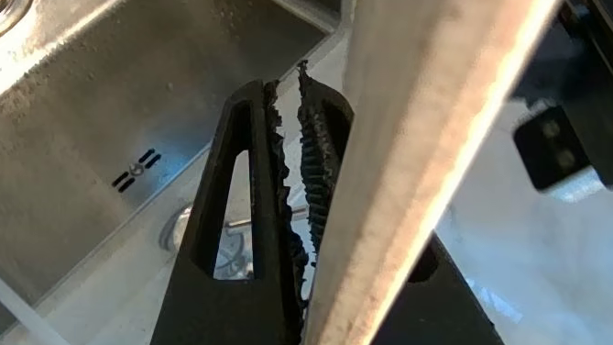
Operator: In this picture, how far from the camera is point <33, 142>?
(A) 31.4 cm
(B) 52.1 cm
(C) 19.0 cm
Robot: B
Operator: In this picture, how far from the camera is the sink at <30, 174>?
(A) 77.3 cm
(B) 50.7 cm
Robot: B
Operator: In this picture, how far from the camera is point <197, 79>?
(A) 165.1 cm
(B) 282.8 cm
(C) 96.3 cm
(D) 56.2 cm
Robot: D
Operator: In this picture, how far from the camera is point <202, 21>?
(A) 59.4 cm
(B) 87.4 cm
Robot: A
Operator: In this picture, how far from the camera is point <57, 5>?
(A) 54.0 cm
(B) 32.0 cm
(C) 91.2 cm
Robot: A
Operator: In this picture, how far from the camera is point <66, 272>?
(A) 47.2 cm
(B) 32.2 cm
Robot: A
